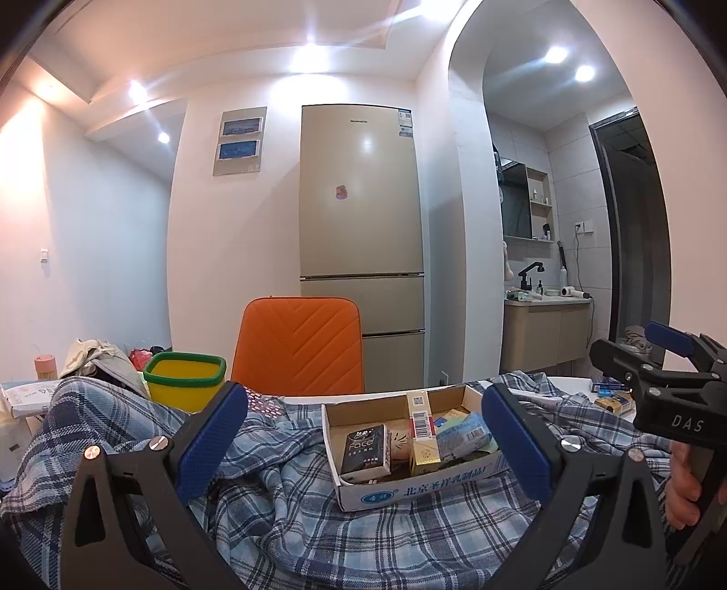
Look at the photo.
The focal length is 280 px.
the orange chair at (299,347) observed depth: 71 centimeters.
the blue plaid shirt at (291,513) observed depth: 20 centimeters.
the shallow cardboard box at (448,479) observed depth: 23 centimeters.
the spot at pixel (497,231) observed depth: 130 centimeters.
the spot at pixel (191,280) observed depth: 150 centimeters.
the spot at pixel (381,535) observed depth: 18 centimeters.
